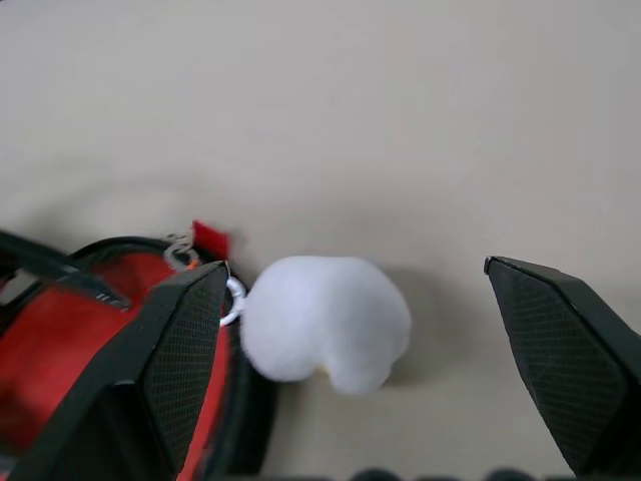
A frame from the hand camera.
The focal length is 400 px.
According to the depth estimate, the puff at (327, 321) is 0.128 meters from the camera.
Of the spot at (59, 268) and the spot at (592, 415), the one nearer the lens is the spot at (592, 415).
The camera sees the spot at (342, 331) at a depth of 0.127 meters.
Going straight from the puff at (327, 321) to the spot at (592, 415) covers 0.076 meters.
